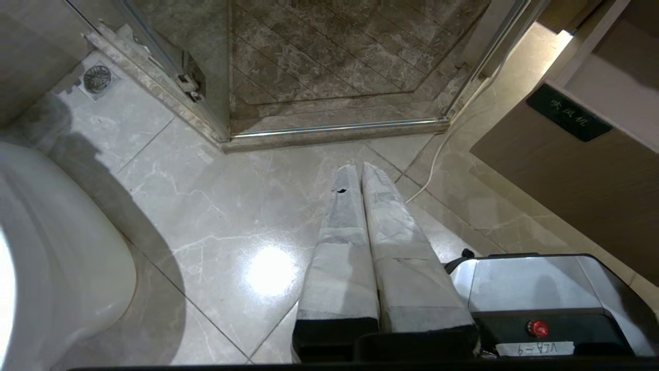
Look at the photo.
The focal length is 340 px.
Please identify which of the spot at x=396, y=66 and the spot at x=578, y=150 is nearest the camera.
spot at x=578, y=150
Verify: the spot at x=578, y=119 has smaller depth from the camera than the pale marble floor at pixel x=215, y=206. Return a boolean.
true
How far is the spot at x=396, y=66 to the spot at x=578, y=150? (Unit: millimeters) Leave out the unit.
581
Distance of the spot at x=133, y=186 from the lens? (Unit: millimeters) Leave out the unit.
903
